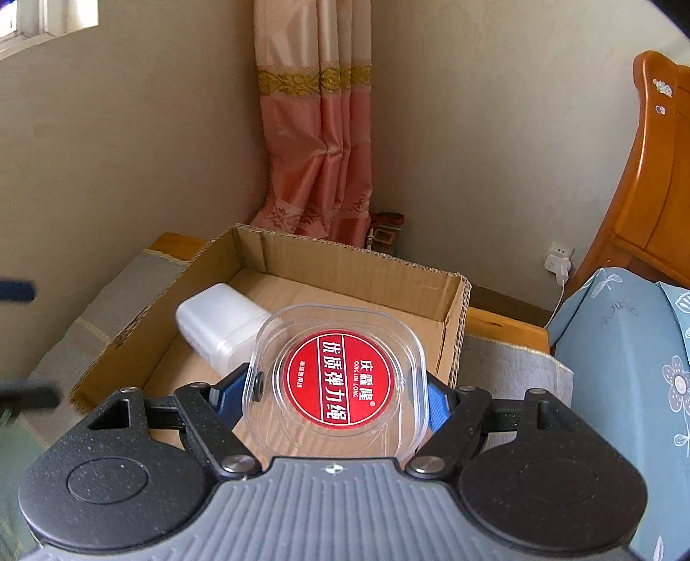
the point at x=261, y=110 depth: 60 cm.
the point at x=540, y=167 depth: 71 cm.
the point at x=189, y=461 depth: 5 cm.
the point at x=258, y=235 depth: 33 cm.
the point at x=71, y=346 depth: 29 cm.
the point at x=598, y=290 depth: 60 cm.
